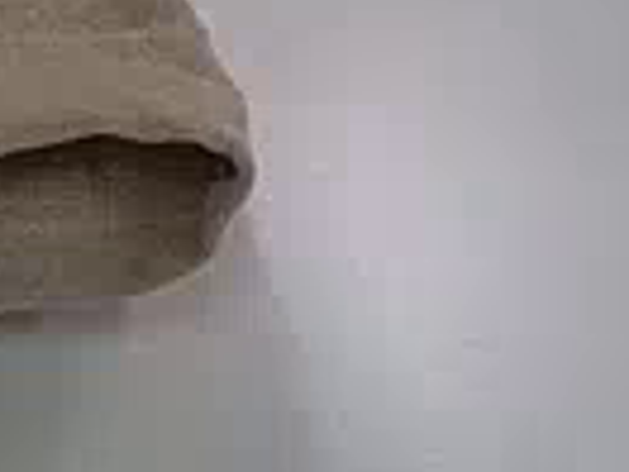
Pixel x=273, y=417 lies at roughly 244mm from the camera.
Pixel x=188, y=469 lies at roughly 226mm from the camera.
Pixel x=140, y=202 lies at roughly 224mm from the camera.
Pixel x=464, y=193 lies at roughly 323mm from the camera.
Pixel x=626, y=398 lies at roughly 292mm from the camera.
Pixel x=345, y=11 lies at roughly 363mm from the camera.
